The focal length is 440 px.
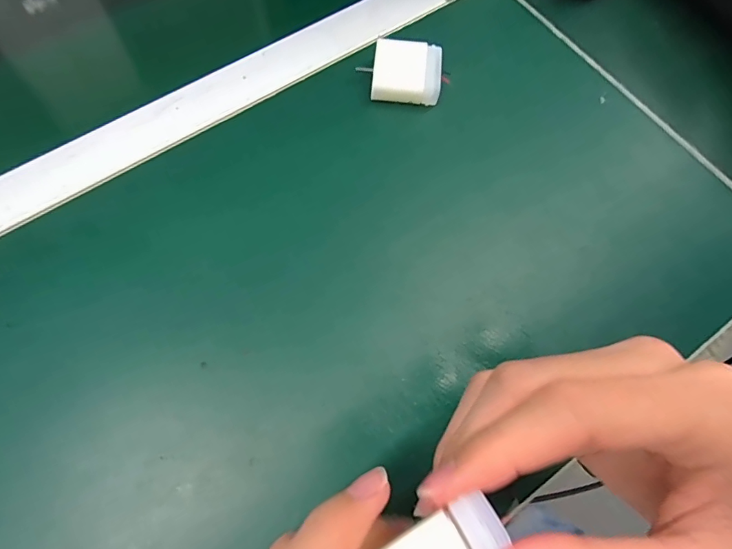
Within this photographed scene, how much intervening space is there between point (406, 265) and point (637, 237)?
188mm

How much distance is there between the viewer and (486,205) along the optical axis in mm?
401

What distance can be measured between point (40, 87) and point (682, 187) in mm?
1742

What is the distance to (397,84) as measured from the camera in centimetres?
30.5

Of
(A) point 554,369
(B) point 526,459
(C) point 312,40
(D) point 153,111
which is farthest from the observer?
(C) point 312,40

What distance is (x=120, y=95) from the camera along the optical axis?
153.1 centimetres

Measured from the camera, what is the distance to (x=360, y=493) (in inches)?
5.25

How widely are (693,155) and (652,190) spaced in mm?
32

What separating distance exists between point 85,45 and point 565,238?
1.642 meters

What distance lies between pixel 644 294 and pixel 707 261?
5.1 cm

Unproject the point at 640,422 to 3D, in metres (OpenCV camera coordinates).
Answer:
(0.078, 0.042, 0.131)

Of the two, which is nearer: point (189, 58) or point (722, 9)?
point (722, 9)

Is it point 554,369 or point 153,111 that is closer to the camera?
point 554,369

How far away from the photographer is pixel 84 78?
143.6 centimetres

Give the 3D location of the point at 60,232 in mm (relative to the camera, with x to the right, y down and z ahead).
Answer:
(-220, -30, 304)

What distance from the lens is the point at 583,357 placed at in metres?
0.160

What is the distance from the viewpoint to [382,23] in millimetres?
341

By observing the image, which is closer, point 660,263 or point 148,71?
point 660,263

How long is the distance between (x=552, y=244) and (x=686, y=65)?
167 millimetres

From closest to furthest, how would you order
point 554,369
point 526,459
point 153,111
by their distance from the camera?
point 526,459 → point 554,369 → point 153,111

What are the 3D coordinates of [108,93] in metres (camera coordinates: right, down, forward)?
(-0.913, -0.640, 1.504)

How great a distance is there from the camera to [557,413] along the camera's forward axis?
0.430ft

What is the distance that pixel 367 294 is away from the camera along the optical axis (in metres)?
0.438
